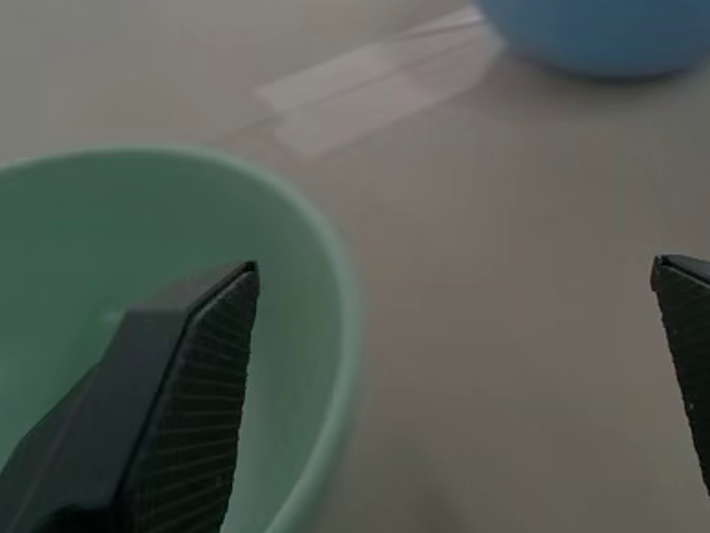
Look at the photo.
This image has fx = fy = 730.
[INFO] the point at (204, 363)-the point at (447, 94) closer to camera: The point at (204, 363).
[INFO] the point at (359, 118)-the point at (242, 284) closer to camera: The point at (242, 284).
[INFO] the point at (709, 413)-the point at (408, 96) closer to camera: The point at (709, 413).
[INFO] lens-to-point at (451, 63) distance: 32.1cm.
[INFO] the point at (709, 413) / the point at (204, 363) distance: 6.0cm.
